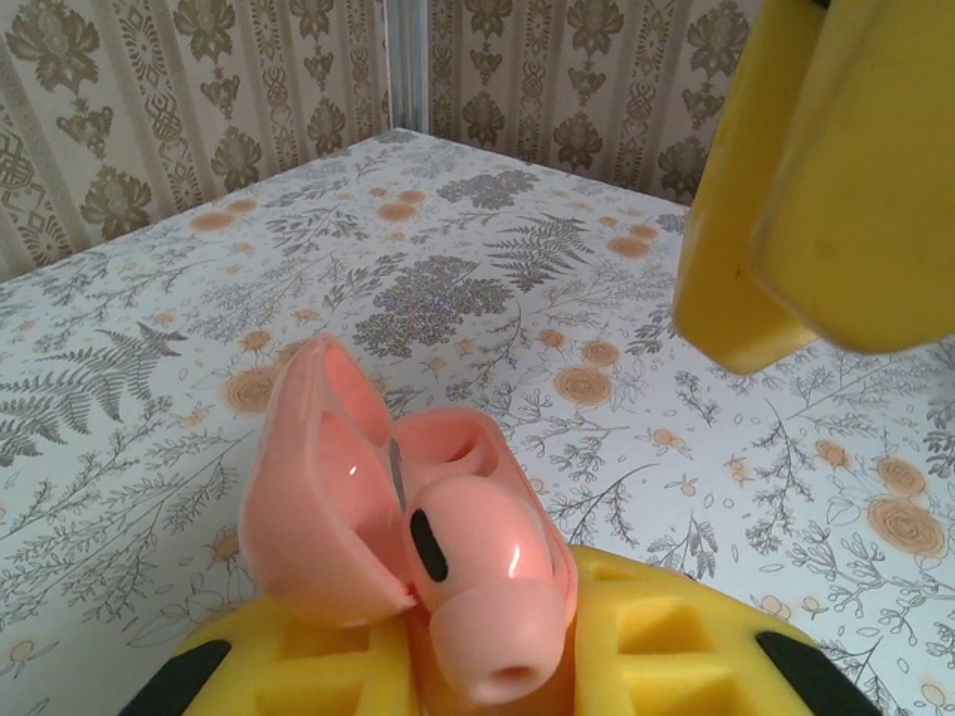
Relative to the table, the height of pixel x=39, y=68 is 14.3 centimeters.
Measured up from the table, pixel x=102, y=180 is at 4.7 centimeters.
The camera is 26.8 centimeters above the table.
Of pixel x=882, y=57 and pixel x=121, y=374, pixel x=121, y=374 is lower.
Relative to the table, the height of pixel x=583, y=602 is 19.8 centimeters.
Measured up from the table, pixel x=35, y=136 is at 9.7 centimeters.
